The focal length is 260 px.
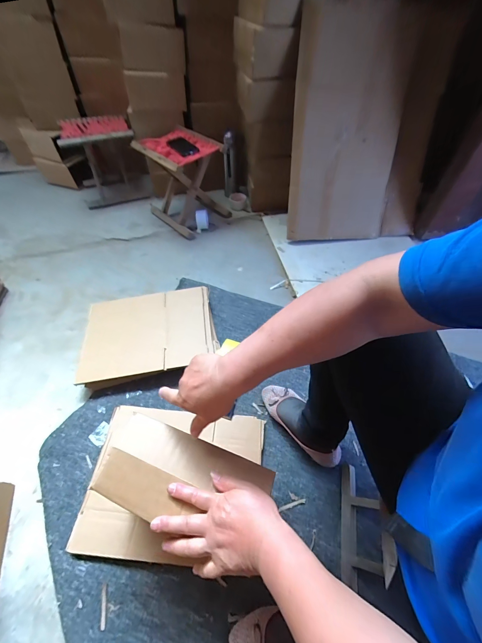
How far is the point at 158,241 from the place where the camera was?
119.7cm

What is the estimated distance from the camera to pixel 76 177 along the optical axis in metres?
1.47

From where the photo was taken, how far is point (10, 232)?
1.29 m

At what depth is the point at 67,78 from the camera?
48.66 inches

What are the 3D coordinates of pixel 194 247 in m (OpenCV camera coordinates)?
(-0.205, -0.324, 1.164)

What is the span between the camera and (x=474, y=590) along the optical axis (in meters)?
0.20

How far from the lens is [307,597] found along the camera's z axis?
253 millimetres

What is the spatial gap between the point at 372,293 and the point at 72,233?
4.757ft

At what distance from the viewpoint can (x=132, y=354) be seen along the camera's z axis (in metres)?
0.77

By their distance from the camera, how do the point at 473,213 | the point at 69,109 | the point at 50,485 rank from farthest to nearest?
the point at 69,109 > the point at 473,213 > the point at 50,485

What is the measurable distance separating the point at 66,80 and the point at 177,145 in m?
0.67

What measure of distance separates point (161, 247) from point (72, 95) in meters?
0.92

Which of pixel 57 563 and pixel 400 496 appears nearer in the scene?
pixel 400 496

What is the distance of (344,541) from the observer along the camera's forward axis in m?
0.55

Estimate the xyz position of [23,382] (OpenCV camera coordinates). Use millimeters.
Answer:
(-650, 183, 790)

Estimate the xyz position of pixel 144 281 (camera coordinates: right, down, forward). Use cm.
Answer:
(-38.4, -15.7, 104.9)

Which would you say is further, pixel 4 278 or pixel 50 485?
pixel 4 278

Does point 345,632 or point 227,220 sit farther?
point 227,220

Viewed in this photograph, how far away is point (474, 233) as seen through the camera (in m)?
0.22

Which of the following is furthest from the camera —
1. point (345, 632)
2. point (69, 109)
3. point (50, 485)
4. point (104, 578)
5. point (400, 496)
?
point (69, 109)

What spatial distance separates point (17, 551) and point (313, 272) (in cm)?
111.3

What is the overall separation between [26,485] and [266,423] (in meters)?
0.59

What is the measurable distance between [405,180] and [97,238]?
1.39m
